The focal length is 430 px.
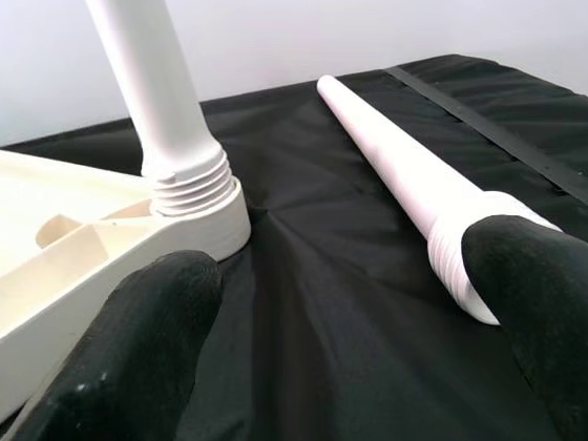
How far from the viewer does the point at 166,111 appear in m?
0.20

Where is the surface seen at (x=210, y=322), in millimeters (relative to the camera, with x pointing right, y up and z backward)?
(-19, -23, -96)

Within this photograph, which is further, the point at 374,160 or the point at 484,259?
the point at 374,160

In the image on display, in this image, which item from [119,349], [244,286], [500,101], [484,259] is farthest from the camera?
[500,101]

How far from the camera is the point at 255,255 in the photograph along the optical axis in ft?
0.75

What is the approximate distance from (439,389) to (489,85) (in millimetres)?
355

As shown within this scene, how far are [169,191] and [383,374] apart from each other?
13.3 cm

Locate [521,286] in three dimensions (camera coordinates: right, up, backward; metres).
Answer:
(0.042, -0.012, -0.077)

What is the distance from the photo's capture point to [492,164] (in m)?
0.27

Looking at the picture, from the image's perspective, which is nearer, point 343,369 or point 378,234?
point 343,369

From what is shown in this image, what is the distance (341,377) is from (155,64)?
0.16 meters

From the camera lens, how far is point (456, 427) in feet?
0.43

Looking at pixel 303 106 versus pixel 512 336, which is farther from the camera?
pixel 303 106

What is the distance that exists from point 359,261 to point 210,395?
0.09 metres

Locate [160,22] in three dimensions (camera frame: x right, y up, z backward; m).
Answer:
(-0.060, 0.088, -0.189)

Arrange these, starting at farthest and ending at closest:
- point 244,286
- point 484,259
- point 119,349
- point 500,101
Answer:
point 500,101 > point 244,286 > point 484,259 > point 119,349

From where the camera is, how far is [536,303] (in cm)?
7.3

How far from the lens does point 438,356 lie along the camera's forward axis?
0.501 feet

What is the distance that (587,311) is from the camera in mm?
63

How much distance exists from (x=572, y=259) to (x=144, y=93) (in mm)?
186

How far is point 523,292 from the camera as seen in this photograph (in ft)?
0.25

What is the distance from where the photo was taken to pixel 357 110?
1.074 ft
